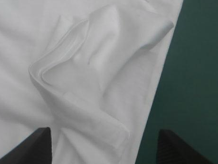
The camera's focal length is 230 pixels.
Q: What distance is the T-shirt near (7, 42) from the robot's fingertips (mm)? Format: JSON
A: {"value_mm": 177}
